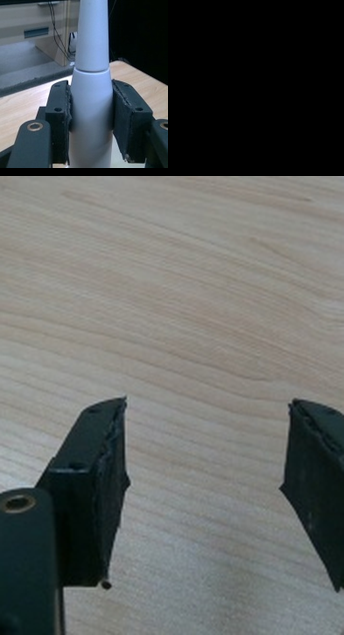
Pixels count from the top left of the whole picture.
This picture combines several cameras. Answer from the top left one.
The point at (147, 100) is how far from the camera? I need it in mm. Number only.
512
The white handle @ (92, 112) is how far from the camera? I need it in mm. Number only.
92
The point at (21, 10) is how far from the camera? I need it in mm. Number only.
1310
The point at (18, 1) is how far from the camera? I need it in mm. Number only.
1063
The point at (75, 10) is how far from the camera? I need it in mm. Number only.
1572
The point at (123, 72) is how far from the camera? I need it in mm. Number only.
624
